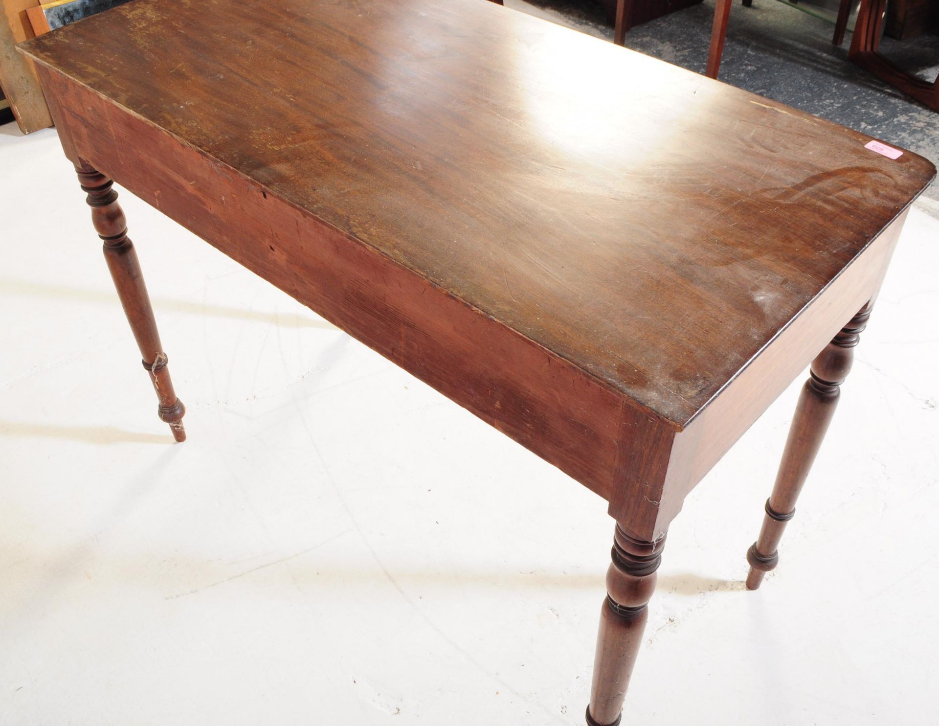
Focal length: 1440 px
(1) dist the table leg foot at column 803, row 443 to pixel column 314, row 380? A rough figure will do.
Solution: 4 feet.
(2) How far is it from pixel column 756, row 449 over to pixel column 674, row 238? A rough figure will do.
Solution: 3 feet.
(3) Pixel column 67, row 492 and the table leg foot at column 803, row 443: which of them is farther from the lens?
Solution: Pixel column 67, row 492.
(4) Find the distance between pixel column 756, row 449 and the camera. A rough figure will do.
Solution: 9 feet.
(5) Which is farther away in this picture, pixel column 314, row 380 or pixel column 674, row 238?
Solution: Pixel column 314, row 380.
